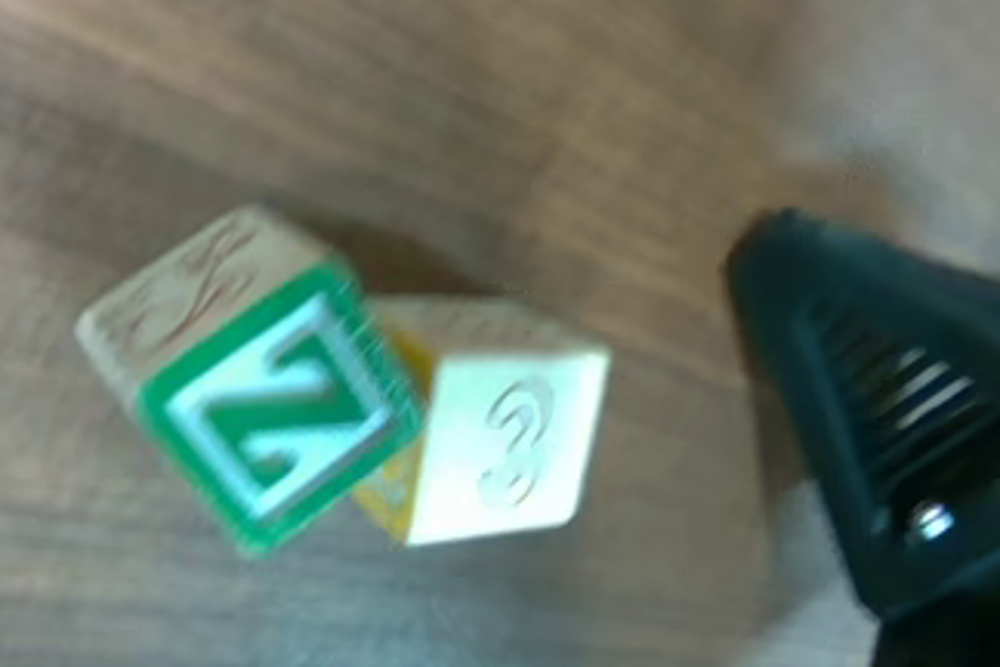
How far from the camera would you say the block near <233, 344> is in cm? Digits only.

11.9

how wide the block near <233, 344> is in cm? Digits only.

3.1

